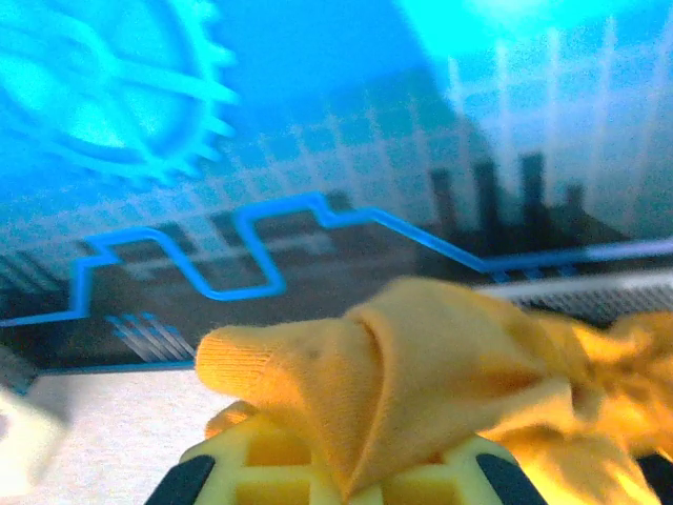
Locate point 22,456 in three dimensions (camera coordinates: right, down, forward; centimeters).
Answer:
(-49.3, 31.1, 63.7)

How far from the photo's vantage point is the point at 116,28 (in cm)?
34.6

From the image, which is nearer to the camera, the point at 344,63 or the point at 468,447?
the point at 468,447

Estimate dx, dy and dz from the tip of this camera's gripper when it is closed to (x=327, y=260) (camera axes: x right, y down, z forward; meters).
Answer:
(-0.015, -0.030, 0.425)

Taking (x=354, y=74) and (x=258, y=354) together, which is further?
(x=354, y=74)

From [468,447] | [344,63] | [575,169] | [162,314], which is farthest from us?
[162,314]

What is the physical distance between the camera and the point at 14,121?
1.395 feet

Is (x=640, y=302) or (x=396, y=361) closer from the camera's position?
(x=396, y=361)

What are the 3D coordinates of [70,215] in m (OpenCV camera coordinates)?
(-0.339, -0.053, 0.517)

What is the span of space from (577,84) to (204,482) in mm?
384

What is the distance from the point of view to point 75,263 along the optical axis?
0.587m

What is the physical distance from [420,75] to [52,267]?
0.581 meters

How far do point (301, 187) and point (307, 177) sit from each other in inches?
0.65

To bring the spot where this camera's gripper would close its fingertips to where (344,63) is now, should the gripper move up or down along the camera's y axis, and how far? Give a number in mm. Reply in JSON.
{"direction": "up", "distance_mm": 196}

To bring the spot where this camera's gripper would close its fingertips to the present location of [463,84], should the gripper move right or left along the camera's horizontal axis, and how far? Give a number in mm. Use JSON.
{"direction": "right", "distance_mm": 103}

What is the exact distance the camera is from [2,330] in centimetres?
76.1

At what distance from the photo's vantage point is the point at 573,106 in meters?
0.341

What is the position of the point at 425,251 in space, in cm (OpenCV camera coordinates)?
(10.3, -0.6, 48.8)

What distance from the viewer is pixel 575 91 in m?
0.332

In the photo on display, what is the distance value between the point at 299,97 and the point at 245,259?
0.783ft

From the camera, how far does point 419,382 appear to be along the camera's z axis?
8.0cm

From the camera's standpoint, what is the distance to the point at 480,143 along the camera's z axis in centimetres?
37.8

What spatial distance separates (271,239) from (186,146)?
14.4 cm

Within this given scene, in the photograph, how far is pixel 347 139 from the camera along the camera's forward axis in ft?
1.293

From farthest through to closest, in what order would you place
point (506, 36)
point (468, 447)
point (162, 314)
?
point (162, 314)
point (506, 36)
point (468, 447)

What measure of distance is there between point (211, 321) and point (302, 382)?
615 millimetres

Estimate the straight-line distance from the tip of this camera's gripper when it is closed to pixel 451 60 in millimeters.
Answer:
318
